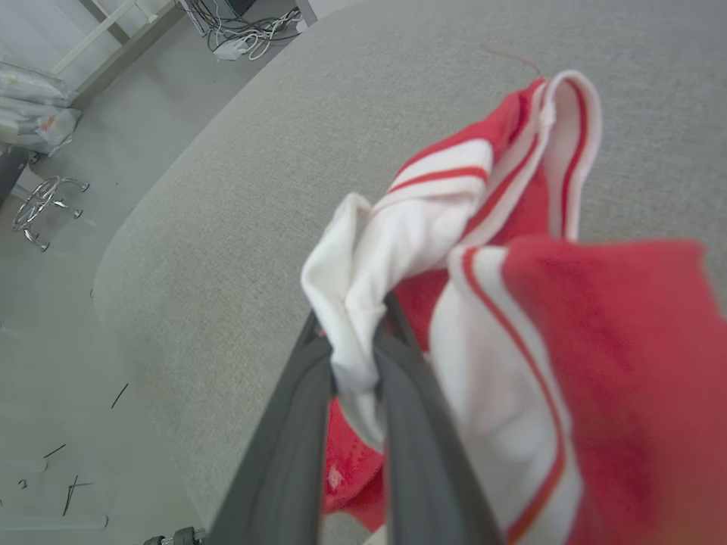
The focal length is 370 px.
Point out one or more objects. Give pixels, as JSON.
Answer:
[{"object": "garment", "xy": [598, 364]}]

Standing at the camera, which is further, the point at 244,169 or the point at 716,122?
the point at 244,169

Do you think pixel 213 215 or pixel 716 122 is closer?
pixel 716 122

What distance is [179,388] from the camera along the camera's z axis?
0.801ft

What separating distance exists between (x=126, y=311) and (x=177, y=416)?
13.6 cm

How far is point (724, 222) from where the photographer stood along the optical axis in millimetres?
148

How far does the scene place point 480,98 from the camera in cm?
25.1

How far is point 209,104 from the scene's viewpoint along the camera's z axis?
1654 mm

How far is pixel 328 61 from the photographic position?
0.389 metres

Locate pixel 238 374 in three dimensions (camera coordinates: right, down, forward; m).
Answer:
(-0.075, 0.061, 0.223)

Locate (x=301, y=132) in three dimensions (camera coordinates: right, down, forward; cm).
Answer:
(-5.4, -12.3, 32.5)

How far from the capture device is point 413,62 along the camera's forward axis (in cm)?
31.4

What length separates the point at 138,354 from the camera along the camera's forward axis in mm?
285

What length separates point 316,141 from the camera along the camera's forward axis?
0.306 meters

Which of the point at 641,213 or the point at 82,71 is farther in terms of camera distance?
the point at 82,71

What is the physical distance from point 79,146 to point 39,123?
411mm

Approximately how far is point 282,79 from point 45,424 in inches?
49.70

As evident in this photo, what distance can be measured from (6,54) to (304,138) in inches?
120.26
